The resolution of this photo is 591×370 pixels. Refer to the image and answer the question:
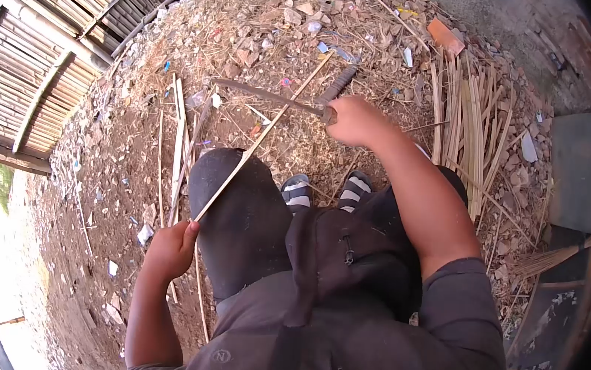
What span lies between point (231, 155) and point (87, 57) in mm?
1489

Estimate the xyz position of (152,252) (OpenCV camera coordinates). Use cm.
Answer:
(-22.8, 11.3, 30.4)

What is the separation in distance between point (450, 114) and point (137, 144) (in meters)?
1.418

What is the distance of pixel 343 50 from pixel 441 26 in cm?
50.6

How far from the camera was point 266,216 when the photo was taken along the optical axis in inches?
16.18

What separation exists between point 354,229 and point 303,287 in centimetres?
11.9

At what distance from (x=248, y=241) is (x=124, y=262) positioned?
0.914m

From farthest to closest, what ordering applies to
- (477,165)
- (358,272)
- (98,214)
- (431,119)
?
(98,214)
(431,119)
(477,165)
(358,272)

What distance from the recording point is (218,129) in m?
0.878

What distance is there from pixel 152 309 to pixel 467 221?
19.29 inches

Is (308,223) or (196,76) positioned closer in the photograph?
(308,223)

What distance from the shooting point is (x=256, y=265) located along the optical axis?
0.399 meters

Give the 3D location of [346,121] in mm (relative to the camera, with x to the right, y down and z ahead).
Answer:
(88, -107, 371)

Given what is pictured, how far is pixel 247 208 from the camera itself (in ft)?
1.320

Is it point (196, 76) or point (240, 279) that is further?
point (196, 76)

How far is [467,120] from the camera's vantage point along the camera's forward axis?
0.678 m

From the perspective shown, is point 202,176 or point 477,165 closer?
point 202,176

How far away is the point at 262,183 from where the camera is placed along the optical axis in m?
0.427

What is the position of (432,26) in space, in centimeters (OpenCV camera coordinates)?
(65.2, -70.0, 71.2)

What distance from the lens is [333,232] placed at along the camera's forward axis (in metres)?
0.321

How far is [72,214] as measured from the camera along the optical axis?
3.011 ft

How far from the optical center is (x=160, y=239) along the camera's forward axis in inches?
13.01

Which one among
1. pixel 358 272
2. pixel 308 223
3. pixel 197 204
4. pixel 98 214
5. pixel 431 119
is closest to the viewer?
pixel 358 272
